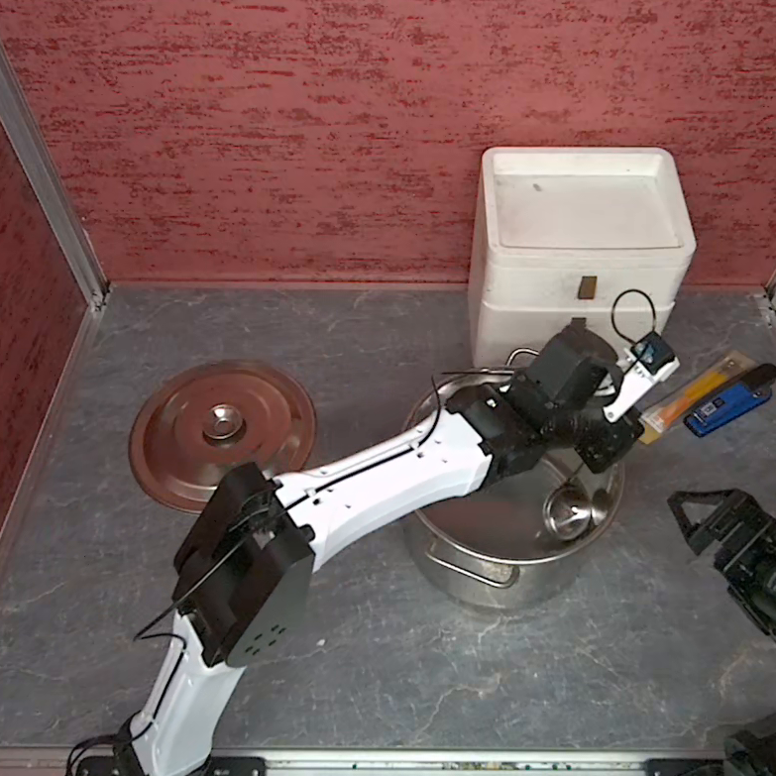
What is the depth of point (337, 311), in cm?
120.4
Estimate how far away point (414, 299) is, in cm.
122.2
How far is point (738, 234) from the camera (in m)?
1.192
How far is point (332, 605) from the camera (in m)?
0.889
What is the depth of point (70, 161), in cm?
108.0
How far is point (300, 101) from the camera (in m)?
0.994
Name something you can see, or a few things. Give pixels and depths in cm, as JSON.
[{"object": "blue stapler", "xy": [754, 387], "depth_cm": 106.2}]
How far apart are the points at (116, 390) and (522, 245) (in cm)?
64.8
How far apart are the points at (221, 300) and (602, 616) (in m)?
0.768
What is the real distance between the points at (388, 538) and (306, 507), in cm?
45.2
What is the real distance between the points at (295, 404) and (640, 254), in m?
0.532
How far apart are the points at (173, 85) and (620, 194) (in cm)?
64.2
